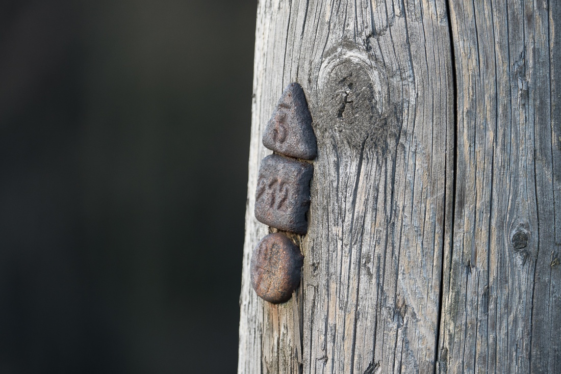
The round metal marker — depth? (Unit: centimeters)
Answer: 24.3 cm.
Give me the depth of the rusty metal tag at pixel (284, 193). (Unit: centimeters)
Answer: 23.9 cm.
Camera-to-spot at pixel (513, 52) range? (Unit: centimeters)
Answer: 21.4 cm.
